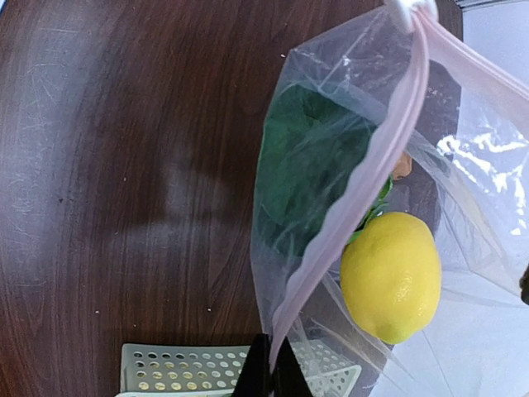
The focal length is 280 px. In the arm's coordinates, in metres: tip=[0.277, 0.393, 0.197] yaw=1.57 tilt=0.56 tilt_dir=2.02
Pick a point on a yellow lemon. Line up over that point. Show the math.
Yellow lemon: at (390, 277)
Going straight down, the gripper lands at: (174, 226)
Gap right in the image ≈ 0.079 m
Gap up in the image ≈ 0.001 m
Image right, in the arm's axes = (cos(yaw), sin(yaw)) = (cos(1.57), sin(1.57)) = (0.001, 1.000)
Image up, in the arm's axes = (-sin(yaw), cos(yaw)) = (-1.000, 0.001)
Move = gap right × image right + gap up × image up = 0.079 × (0.001, 1.000) + 0.001 × (-1.000, 0.001) = (-0.001, 0.079) m
Goal = tip + move = (0.277, 0.393) + (-0.001, 0.079) = (0.276, 0.472) m
Distance to move = √((-0.001)² + 0.079²) = 0.079 m
Lined up before moving (within 0.02 m)? 0.079 ≥ 0.02, so no
